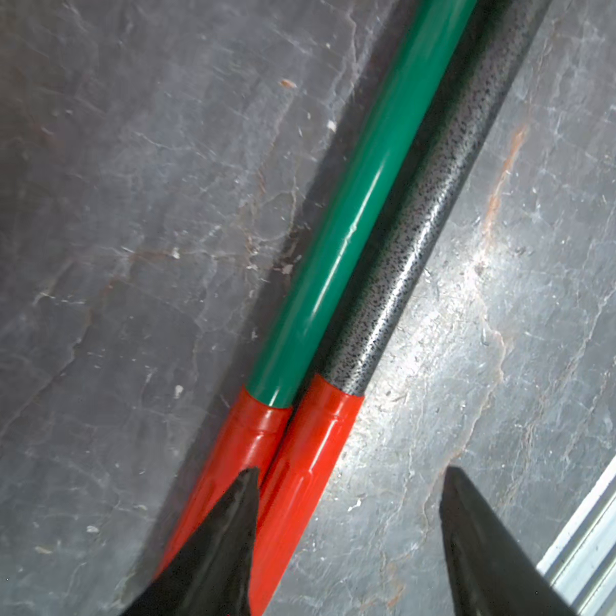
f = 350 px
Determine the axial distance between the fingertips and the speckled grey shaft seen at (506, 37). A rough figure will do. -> 4 in.
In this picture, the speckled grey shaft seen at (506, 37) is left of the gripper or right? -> Right.
